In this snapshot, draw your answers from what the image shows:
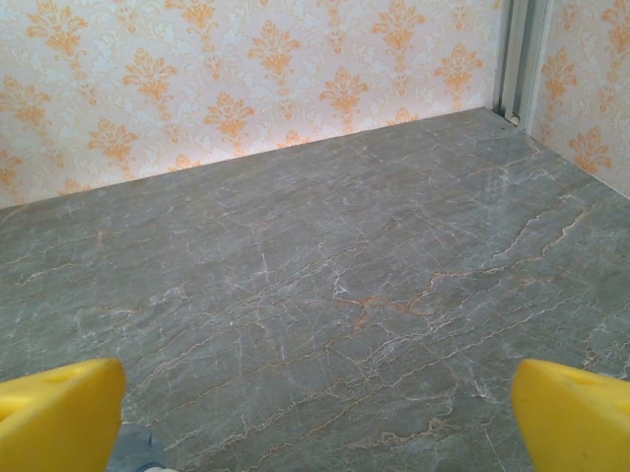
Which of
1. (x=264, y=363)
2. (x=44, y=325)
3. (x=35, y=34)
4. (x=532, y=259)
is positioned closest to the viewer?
(x=264, y=363)

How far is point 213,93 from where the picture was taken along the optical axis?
1.464 feet

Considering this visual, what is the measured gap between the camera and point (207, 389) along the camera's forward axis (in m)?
0.21

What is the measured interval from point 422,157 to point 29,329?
0.36 metres

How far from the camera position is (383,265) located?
0.868ft

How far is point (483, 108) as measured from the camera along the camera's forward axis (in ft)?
1.46

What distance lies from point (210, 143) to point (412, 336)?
36.4cm

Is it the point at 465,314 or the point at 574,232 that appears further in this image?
the point at 574,232

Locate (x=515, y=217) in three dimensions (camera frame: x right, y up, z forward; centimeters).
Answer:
(14.8, 1.4, 28.2)

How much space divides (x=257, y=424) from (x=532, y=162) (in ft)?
1.02

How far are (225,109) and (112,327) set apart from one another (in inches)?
11.49

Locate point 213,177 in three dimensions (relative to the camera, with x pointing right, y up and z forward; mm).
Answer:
(-110, 63, 419)

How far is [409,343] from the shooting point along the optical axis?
212mm

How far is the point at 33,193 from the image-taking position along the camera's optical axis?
1.590ft

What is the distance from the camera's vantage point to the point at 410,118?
49.3 cm

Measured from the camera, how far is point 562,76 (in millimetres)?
402

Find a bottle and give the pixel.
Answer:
(137,453)

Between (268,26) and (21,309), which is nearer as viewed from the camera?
(21,309)
